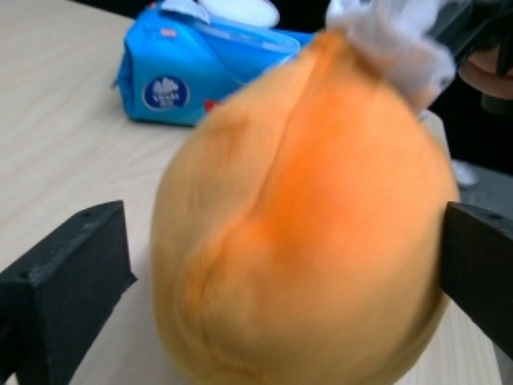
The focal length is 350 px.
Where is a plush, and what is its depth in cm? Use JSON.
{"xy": [309, 187], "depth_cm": 9.0}
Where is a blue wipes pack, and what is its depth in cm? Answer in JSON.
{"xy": [196, 53], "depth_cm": 27.1}
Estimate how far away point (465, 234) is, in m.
0.08
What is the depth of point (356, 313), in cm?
8.6
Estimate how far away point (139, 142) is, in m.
0.28
